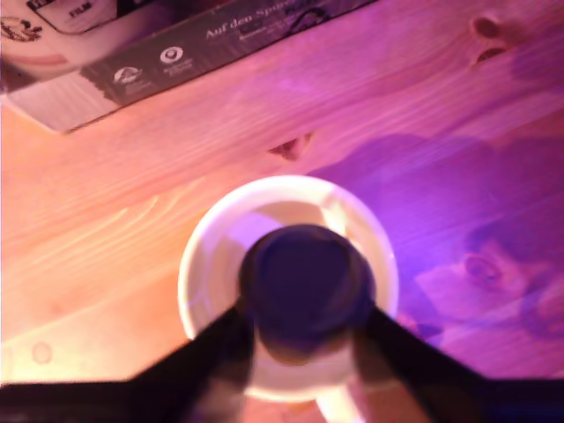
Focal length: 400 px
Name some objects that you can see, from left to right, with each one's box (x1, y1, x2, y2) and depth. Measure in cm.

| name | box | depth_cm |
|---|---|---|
| white mug | [1, 0, 174, 79] | 17.1 |
| white mug | [178, 175, 398, 423] | 15.5 |

